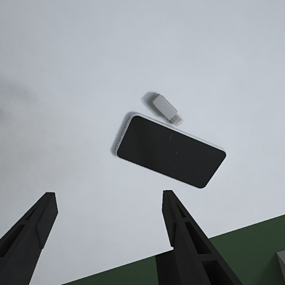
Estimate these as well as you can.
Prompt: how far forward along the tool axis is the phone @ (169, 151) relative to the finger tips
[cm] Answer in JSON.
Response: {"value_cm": 14.7}

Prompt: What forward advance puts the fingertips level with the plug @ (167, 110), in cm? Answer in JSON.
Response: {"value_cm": 14.1}

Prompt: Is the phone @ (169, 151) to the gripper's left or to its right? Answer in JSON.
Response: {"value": "right"}

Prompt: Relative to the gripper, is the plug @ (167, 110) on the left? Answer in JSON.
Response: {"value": false}

